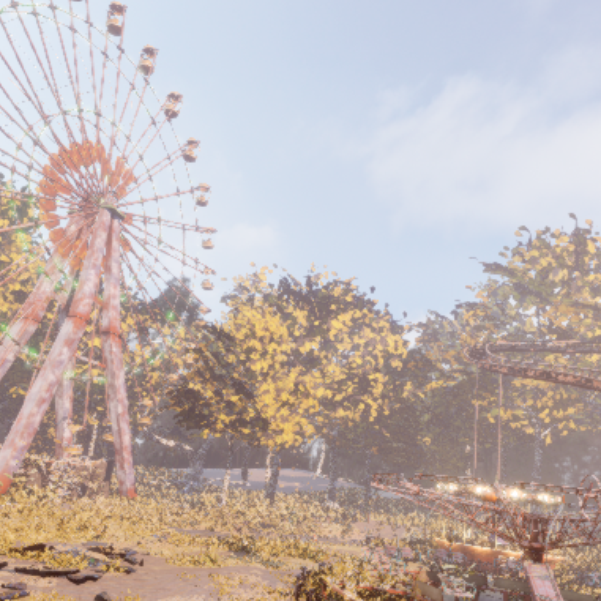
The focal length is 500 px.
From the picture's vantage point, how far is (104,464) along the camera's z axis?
148ft

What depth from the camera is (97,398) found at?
73.3m

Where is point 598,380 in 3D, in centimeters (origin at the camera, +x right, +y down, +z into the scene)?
(1805, 517, 3179)

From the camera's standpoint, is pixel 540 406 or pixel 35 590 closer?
pixel 35 590

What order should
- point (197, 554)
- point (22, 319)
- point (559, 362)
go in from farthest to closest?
point (559, 362)
point (22, 319)
point (197, 554)

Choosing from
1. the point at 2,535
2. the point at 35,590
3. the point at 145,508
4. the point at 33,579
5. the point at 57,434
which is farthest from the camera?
the point at 57,434

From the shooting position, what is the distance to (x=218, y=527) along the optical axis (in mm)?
37379

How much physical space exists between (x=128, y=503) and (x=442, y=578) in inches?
1497

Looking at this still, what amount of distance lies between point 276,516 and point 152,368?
32.9 meters

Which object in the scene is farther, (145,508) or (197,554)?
(145,508)

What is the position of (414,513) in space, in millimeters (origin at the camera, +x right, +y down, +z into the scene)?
(16626, 31768, 72210)

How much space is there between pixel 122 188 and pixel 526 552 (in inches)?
2029

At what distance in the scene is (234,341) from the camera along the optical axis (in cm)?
4554

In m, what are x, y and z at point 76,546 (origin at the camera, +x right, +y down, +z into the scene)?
(-9.69, 10.63, 19.85)

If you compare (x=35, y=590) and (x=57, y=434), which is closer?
(x=35, y=590)

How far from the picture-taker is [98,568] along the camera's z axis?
52.7ft

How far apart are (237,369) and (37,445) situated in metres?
30.2

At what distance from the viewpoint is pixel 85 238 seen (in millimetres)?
46680

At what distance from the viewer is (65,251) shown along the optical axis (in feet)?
153

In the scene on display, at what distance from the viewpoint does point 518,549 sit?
32392 mm

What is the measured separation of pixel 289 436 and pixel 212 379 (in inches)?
384

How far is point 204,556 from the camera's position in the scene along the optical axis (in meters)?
19.6

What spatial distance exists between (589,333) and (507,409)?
1998cm
